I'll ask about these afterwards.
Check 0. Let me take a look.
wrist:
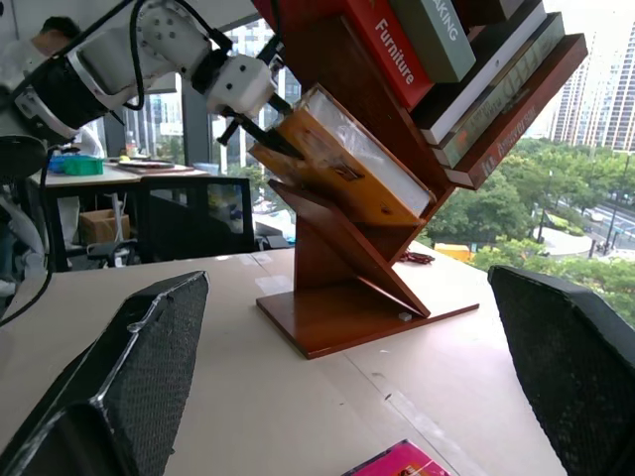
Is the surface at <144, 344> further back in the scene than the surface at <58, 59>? Nope
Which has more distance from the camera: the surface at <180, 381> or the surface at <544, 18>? The surface at <544, 18>
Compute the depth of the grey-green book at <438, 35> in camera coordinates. Around 33.9 centimeters
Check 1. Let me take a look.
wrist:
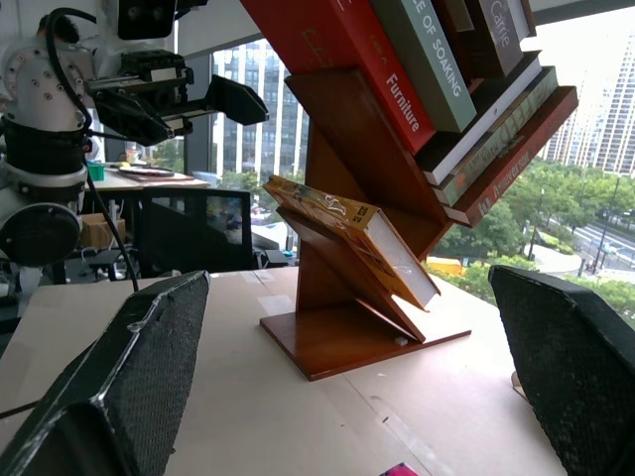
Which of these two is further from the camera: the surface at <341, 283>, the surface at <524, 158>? The surface at <341, 283>
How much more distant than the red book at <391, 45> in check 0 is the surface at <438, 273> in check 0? Around 35.0 centimeters
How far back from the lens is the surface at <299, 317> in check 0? Around 52.2 centimeters
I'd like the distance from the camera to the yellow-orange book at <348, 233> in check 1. Around 42.7 centimeters
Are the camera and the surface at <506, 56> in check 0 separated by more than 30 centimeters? Yep
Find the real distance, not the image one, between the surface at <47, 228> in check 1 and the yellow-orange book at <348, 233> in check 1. Around 29.6 centimeters
